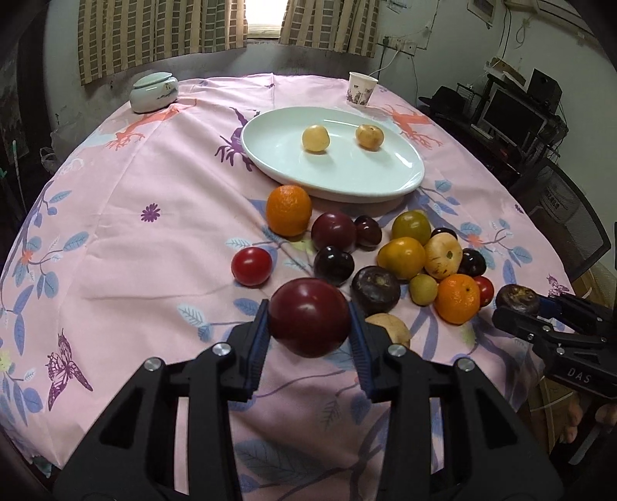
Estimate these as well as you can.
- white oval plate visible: Yes.
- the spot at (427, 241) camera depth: 208 millimetres.
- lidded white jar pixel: (153, 93)
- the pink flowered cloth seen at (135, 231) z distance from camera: 199 millimetres.
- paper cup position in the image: (361, 89)
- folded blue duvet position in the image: Not found.
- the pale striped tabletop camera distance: Not in this picture.
